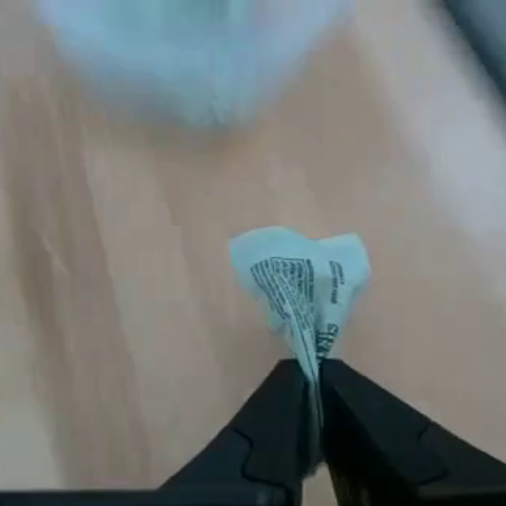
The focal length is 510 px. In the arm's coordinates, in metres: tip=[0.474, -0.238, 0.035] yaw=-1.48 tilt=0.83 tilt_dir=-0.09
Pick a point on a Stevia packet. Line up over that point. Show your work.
Stevia packet: pixel (301, 282)
Going straight down, the gripper lands at: (306, 375)
Error right in the image ≈ -0.002 m
Error up in the image ≈ 0.019 m
Image right, in the arm's axes = (cos(yaw), sin(yaw)) = (cos(-1.48), sin(-1.48)) = (0.091, -0.996)
Image up, in the arm's axes = (-sin(yaw), cos(yaw)) = (0.996, 0.091)
Move = error right × image right + error up × image up = -0.002 × (0.091, -0.996) + 0.019 × (0.996, 0.091) = (0.019, 0.004) m
Target = tip + move = (0.474, -0.238) + (0.019, 0.004) = (0.493, -0.234) m
Length of the move = √(0.019² + 0.004²) = 0.019 m
Lined up to begin with (within 0.02 m)? 0.019 < 0.02, so yes
